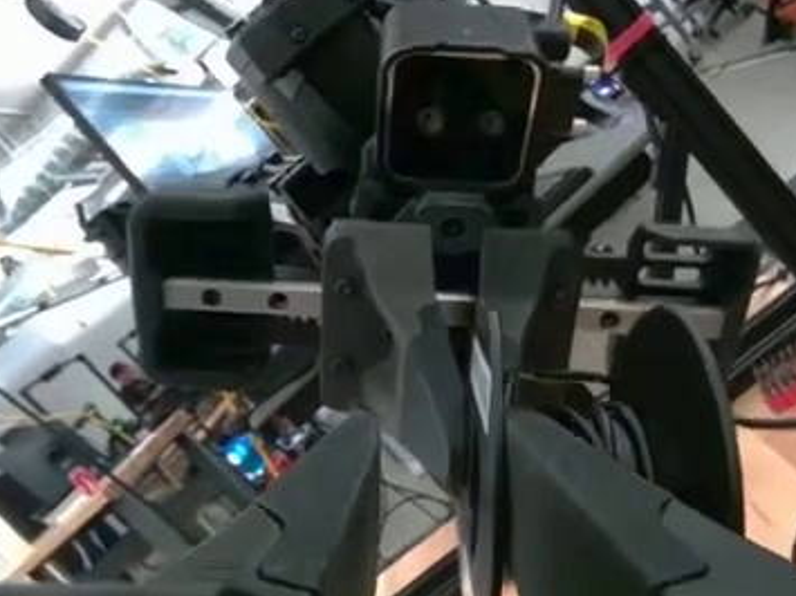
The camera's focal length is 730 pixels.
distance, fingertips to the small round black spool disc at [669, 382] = 5cm
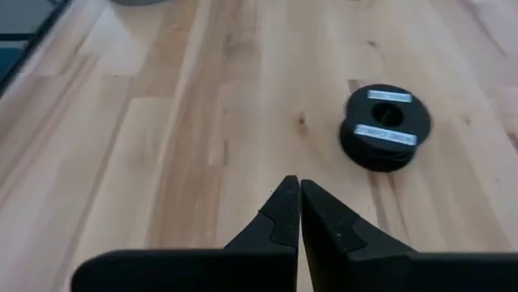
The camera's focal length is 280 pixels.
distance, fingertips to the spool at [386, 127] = 13cm
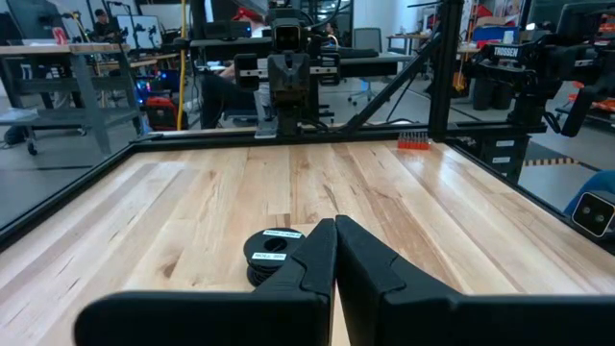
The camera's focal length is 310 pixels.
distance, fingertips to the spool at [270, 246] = 26cm
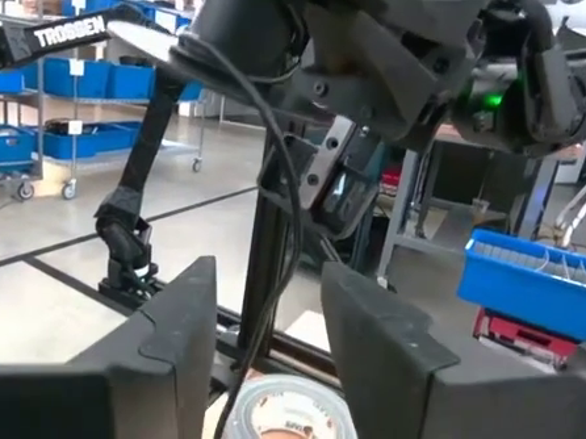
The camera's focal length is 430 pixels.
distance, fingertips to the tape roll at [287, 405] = 38cm
